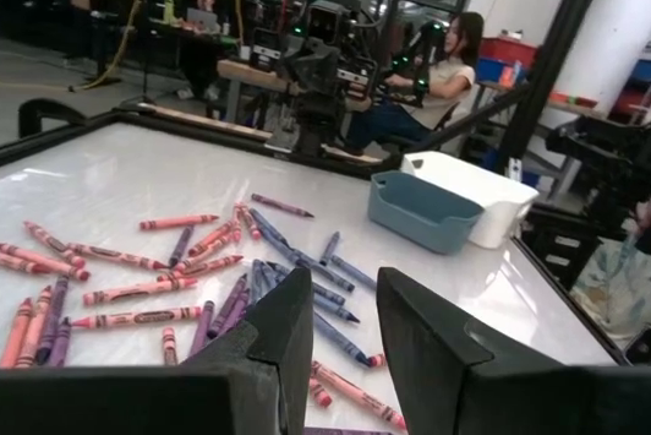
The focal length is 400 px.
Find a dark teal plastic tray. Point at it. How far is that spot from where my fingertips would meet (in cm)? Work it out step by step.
Where the fingertips would meet: pixel (344, 285), depth ≈ 11.0 cm
Dark teal plastic tray: pixel (433, 204), depth ≈ 61.8 cm
Forward = object depth - fingertip depth = 61.8 - 11.0 = 50.8 cm
Right of the fingertips ≈ 18.6 cm
Down from the fingertips ≈ -3.8 cm
Distance = √(forward² + right² + down²) = √(50.8² + 18.6² + (-3.8)²) = 54.2 cm
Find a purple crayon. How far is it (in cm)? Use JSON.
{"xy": [240, 283], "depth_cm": 36.7}
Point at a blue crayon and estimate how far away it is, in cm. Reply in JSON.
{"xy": [331, 332], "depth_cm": 33.8}
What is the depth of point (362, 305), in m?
0.400
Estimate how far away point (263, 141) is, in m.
0.759
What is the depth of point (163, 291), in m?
0.337
